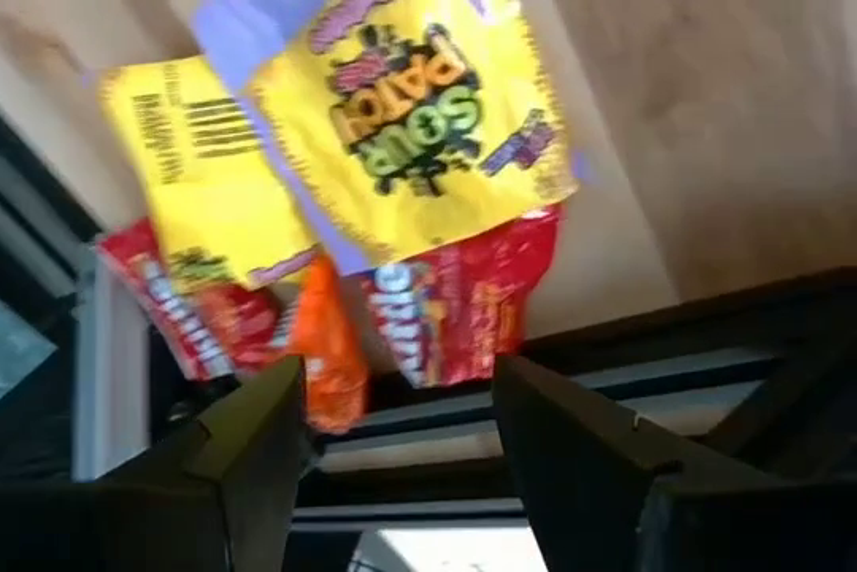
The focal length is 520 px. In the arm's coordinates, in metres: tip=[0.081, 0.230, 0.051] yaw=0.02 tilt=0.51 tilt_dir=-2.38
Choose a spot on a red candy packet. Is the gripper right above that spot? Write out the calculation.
Red candy packet: at (446, 296)
Spot straight below the gripper: (462, 252)
Gap right in the picture: about -0.002 m
Gap up in the picture: about -0.016 m
Picture right, in the arm's axes = (cos(yaw), sin(yaw)) = (cos(0.02), sin(0.02)) = (1.000, 0.020)
Picture up, in the arm's axes = (-sin(yaw), cos(yaw)) = (-0.020, 1.000)
Move = gap right * picture right + gap up * picture up = -0.002 * (1.000, 0.020) + (-0.016) * (-0.020, 1.000) = (-0.002, -0.016) m
Target = tip + move = (0.081, 0.230) + (-0.002, -0.016) = (0.079, 0.214) m
Distance to move = sqrt((-0.002)^2 + (-0.016)^2) = 0.016 m
Lined up (within 0.02 m)? 0.016 < 0.02, so yes
